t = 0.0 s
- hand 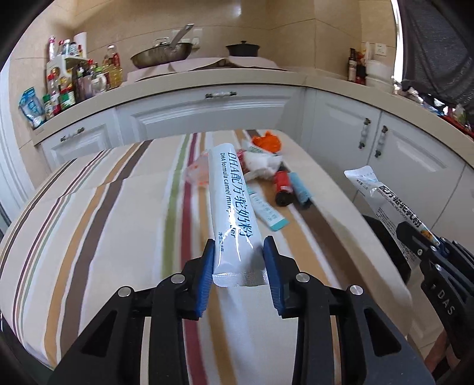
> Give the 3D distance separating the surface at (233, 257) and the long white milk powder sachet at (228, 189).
approx 53 mm
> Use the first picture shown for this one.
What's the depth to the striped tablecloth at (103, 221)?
Roughly 201 mm.
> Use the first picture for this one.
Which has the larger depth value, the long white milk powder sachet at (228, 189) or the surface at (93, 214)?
The surface at (93, 214).
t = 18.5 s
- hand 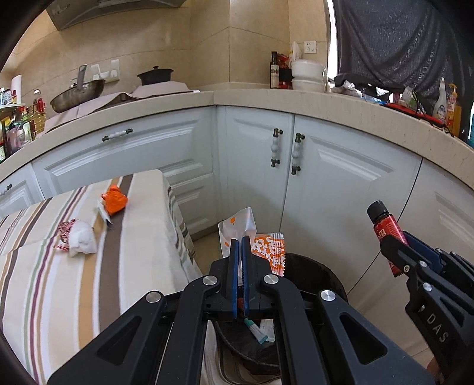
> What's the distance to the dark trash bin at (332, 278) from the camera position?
It's roughly 333 mm from the lens.
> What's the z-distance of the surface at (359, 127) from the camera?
285 mm or so.
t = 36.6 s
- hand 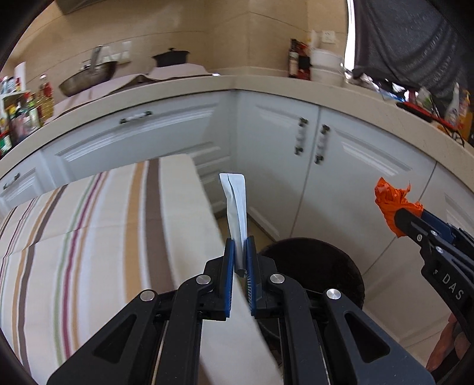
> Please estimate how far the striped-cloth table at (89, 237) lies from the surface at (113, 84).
Looks like 573 mm.
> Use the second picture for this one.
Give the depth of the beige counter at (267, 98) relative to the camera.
Somewhere near 450 mm.
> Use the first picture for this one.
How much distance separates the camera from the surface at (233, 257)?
It's about 110 mm away.
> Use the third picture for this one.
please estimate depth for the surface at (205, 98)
The surface at (205, 98) sits about 613 mm away.
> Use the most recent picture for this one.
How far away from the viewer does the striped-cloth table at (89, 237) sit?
Depth: 201 mm.
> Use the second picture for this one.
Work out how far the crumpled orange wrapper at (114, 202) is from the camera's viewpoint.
That's 239 mm.
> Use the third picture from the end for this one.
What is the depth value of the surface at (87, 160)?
That's 385 mm.
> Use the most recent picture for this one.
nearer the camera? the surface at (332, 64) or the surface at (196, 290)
The surface at (196, 290) is closer.
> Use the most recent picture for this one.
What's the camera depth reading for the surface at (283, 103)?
About 510 mm from the camera.
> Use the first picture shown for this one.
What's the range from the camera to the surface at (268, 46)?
Close to 941 mm.
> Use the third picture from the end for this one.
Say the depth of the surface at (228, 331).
111 mm, roughly.
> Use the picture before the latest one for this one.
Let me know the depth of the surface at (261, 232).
Its depth is about 752 mm.
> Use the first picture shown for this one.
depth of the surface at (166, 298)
It's about 62 mm away.
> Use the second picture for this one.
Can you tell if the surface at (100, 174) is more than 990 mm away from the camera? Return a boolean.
False
